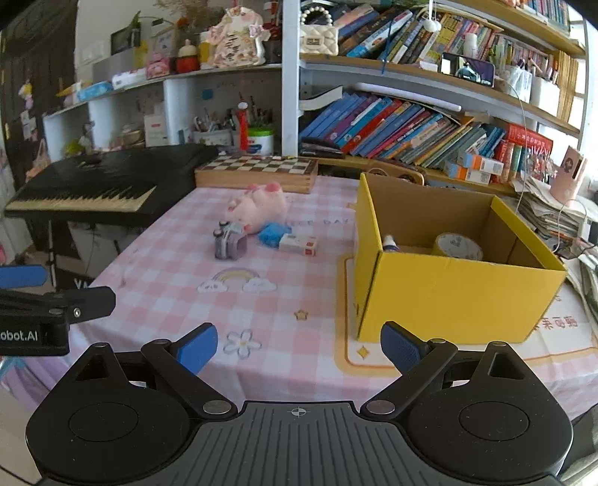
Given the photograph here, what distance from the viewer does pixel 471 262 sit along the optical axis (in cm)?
21.5

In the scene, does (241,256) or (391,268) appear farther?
(241,256)

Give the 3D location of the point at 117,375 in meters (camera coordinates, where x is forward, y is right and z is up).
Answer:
(0.060, -0.051, -0.032)

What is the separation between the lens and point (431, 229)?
0.428 metres

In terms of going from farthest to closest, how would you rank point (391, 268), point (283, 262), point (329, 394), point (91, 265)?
point (91, 265)
point (283, 262)
point (329, 394)
point (391, 268)

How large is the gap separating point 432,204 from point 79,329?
57.4cm

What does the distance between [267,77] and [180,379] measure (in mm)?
1042

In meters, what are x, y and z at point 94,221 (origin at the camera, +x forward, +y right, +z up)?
(0.560, -0.519, 0.092)

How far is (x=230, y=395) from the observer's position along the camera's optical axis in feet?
0.955

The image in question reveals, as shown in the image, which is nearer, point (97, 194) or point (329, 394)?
point (329, 394)

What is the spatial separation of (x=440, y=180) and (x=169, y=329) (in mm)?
758

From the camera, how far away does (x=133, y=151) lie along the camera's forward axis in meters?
0.765

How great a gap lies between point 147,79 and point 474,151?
1.089 metres

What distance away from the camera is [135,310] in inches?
12.24

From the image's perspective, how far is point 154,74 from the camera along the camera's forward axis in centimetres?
67.7

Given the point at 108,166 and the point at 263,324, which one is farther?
the point at 108,166

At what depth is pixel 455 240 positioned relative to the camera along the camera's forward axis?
41.2cm

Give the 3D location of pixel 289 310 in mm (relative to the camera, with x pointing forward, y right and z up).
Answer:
(328, -13, -62)

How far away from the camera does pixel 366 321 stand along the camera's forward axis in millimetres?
271

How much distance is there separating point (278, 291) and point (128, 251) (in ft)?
0.931

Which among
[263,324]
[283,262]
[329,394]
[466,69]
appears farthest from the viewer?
[466,69]

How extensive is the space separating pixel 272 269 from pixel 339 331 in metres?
0.138

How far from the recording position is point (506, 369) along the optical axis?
66 millimetres
